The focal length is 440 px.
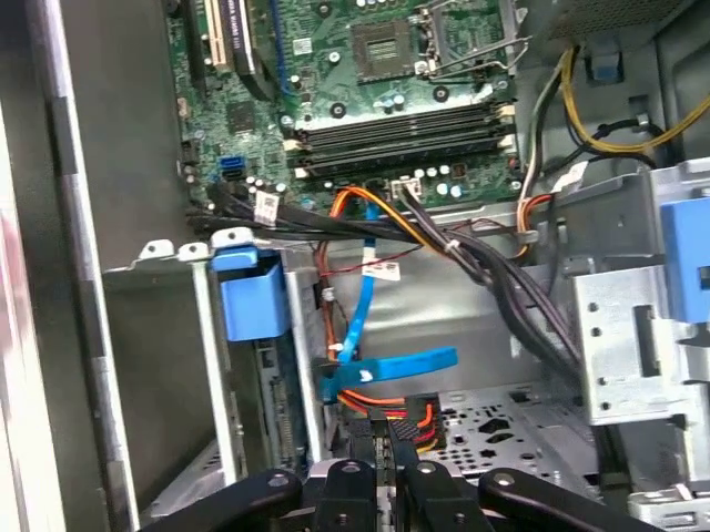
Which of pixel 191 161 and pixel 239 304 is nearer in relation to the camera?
pixel 239 304

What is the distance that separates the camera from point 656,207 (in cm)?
17.1

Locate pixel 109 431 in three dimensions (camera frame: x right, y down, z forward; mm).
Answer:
(-101, 67, 181)

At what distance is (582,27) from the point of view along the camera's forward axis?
0.880ft

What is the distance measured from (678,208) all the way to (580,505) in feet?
0.398

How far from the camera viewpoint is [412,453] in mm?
126

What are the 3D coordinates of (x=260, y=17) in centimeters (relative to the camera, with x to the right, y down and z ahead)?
(-5.7, -15.7, 26.9)

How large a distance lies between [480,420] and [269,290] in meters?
0.192

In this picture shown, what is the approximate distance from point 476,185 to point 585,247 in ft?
0.334

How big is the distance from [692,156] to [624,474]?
0.739ft

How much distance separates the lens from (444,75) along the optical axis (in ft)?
1.018

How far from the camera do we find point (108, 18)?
0.244 m

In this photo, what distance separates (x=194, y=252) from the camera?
18.7cm

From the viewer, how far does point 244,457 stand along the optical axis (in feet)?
0.635

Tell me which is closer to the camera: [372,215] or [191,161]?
[372,215]

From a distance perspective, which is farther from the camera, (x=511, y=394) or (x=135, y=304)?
(x=511, y=394)

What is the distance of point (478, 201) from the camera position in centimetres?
31.6

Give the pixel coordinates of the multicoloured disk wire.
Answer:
[383, 405]
